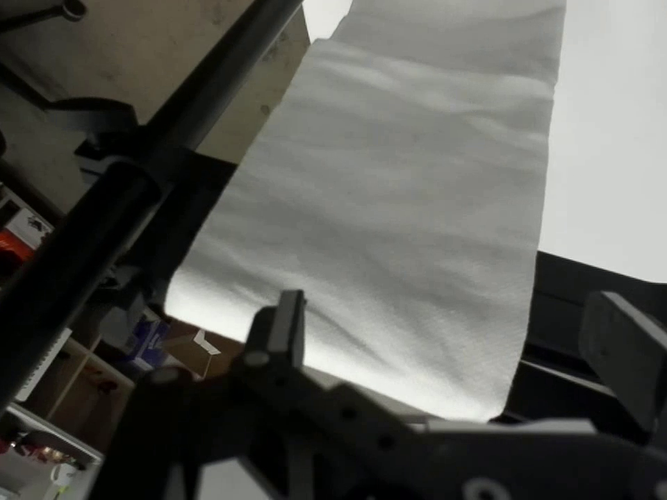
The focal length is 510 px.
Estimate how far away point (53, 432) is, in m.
2.122
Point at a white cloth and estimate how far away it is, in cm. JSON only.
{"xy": [401, 195], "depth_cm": 24.4}
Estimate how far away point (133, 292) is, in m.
0.206
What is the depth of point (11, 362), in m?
0.187
